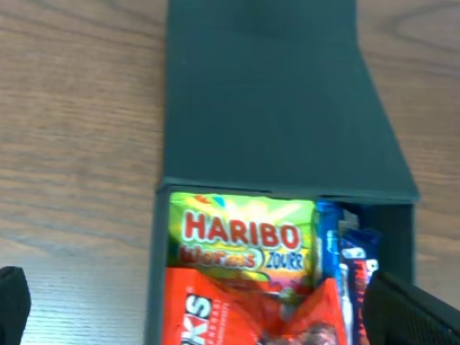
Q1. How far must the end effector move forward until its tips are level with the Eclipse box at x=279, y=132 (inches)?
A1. ~8.0 inches

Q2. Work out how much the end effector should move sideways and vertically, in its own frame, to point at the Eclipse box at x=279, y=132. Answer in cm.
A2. right 6.9 centimeters, then down 3.8 centimeters

